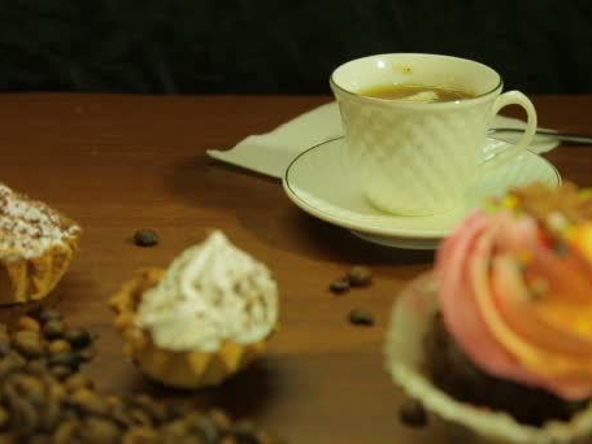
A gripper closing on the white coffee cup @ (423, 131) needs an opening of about 9cm.
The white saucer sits 75cm from the camera.
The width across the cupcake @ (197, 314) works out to 6cm.
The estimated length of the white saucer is 13cm.
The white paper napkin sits 89cm from the camera.
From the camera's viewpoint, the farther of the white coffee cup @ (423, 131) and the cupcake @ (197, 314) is the white coffee cup.
